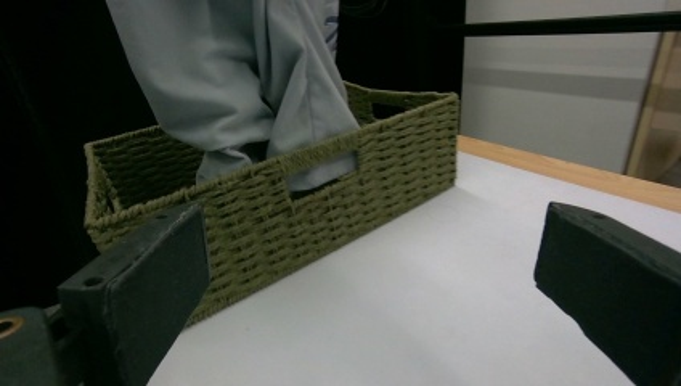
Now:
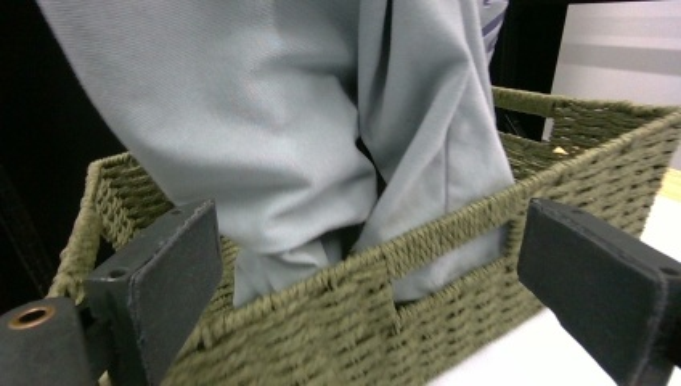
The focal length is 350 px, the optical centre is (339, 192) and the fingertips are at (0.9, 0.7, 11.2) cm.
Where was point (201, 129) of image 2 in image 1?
[182, 82]
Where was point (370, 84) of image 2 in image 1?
[264, 65]
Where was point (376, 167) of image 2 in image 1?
[273, 111]
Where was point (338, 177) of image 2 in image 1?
[252, 113]
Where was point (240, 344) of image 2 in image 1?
[203, 202]
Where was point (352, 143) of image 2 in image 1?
[258, 97]
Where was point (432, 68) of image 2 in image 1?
[291, 56]
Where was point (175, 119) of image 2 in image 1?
[170, 77]
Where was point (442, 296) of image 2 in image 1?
[318, 194]
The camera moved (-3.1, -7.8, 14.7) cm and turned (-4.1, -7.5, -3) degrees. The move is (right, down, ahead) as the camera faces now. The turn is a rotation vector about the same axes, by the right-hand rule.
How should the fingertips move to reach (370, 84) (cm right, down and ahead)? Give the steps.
In image 1: (264, 65)
Lens distortion: small
Corrected for the turn = (264, 65) rotated by (4.1, 7.5, 3) degrees = (317, 36)
Parallax in x = 317 - 370 = -53 px
Pixels from centre = 317 - 339 = -22 px
Depth = (focal length * move right - pixels from centre * move ahead) / parallax = (350 * (-3.1) - (-22) * 14.7) / (-53) = (-1085 - (-323.4)) / (-53) = -761.6 / (-53) = 14.4 cm
Right of the camera = (x - centre x) * depth / focal length = (370 - 339) * 14.4 / 350 = 1.3 cm
Down from the camera = (y - centre y) * depth / focal length = (84 - 192) * 14.4 / 350 = -4.4 cm
Offset = (right, down, depth) - fingertips = (1.3, -4.4, 14.4) - (0.9, 0.7, 11.2) = (0.4, -5.1, 3.2) cm
Between the fingers? no
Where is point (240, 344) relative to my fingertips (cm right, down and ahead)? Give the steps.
In image 1: (203, 202)
Lens distortion: small
Corrected for the turn = (203, 202) rotated by (4.1, 7.5, 3) degrees = (254, 171)
Parallax in y = 171 - 344 = -173 px
Pixels from centre = 171 - 192 = -21 px
Depth = (focal length * move down - pixels from centre * move ahead) / parallax = (350 * (-7.8) - (-21) * 14.7) / (-173) = (-2730 - (-308.7)) / (-173) = -2421.3 / (-173) = 14.0 cm
Right of the camera = (x - centre x) * depth / focal length = (240 - 339) * 14.0 / 350 = -4.0 cm
Down from the camera = (y - centre y) * depth / focal length = (344 - 192) * 14.0 / 350 = 6.1 cm
Offset = (right, down, depth) - fingertips = (-4.0, 6.1, 14.0) - (0.9, 0.7, 11.2) = (-4.9, 5.4, 2.8) cm
Between the fingers? no
